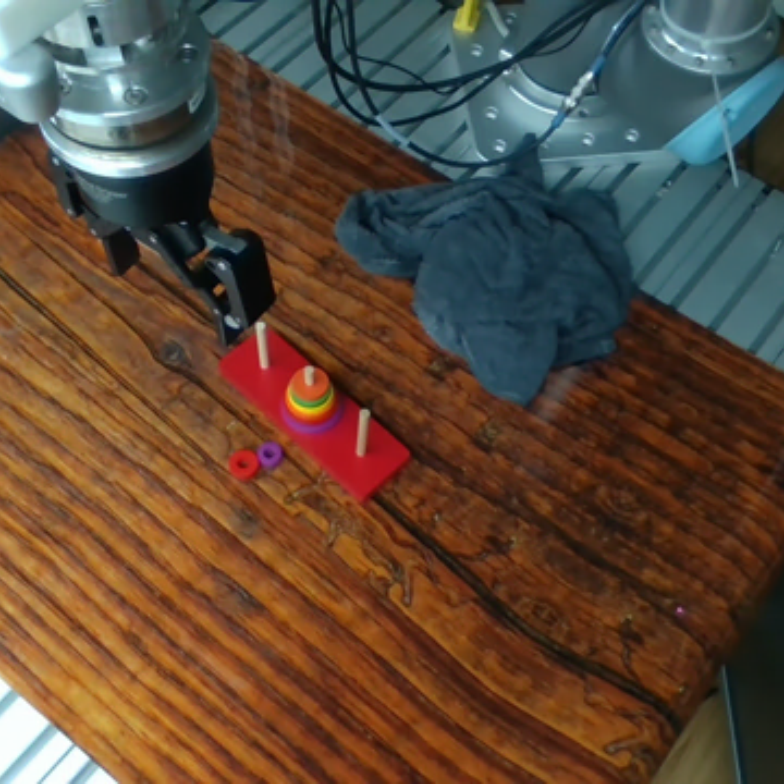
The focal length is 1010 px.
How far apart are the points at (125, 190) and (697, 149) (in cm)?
56.6
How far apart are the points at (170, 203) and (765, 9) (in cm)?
52.6
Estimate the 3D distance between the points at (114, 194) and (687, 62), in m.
0.533
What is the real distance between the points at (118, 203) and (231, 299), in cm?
8.3
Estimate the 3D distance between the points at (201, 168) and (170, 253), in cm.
5.9
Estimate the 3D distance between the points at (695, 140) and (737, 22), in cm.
11.1
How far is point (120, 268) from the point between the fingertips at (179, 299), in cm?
4.5
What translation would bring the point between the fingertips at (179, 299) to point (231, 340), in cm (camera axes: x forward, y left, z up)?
-2.5, -3.7, -2.8
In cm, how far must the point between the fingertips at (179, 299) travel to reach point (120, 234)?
5.4
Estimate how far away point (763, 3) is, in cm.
77.4
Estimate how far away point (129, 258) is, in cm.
65.4
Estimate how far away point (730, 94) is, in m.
0.844
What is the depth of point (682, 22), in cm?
80.8
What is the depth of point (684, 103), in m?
0.863
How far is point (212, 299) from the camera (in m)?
0.582
